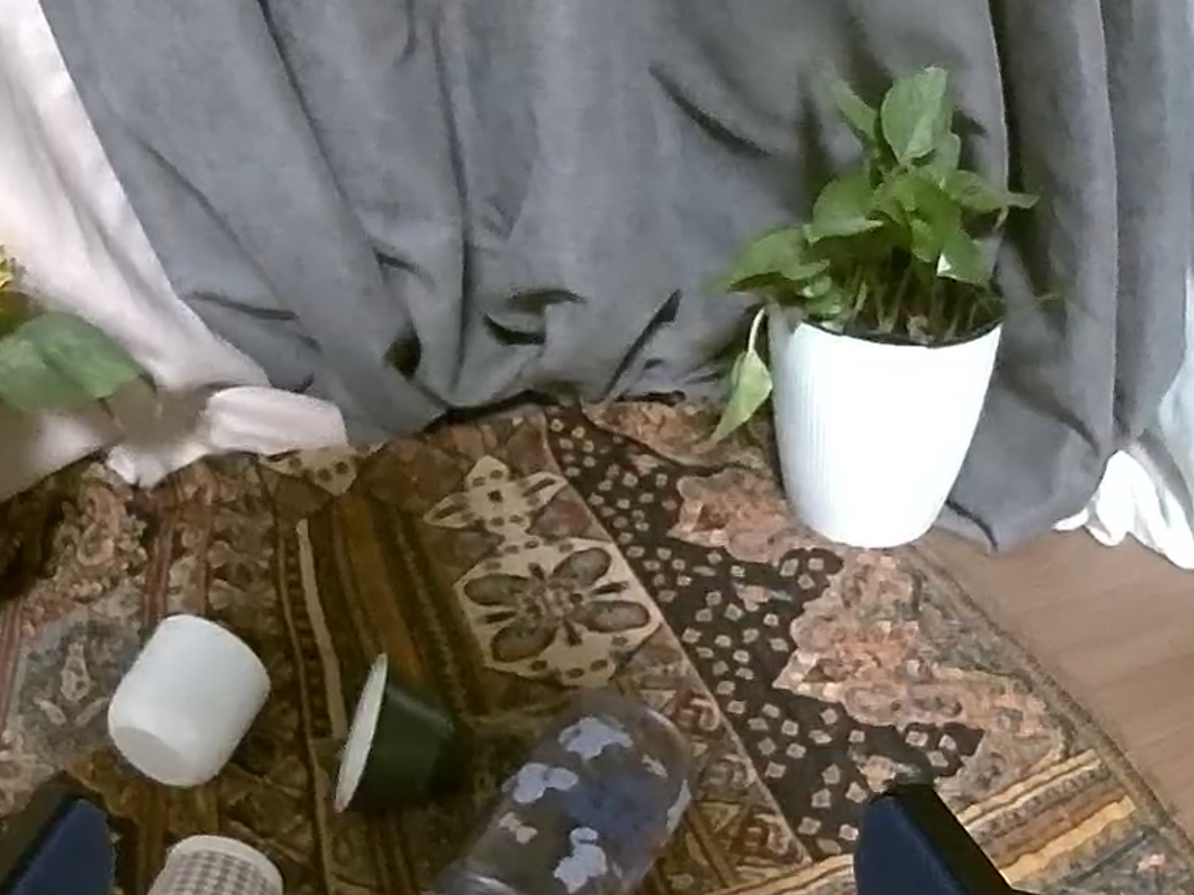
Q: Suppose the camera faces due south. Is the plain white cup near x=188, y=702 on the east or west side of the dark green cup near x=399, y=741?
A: east
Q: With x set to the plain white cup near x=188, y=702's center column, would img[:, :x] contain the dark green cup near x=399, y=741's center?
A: no
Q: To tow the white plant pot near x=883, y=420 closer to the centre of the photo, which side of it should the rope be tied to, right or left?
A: left
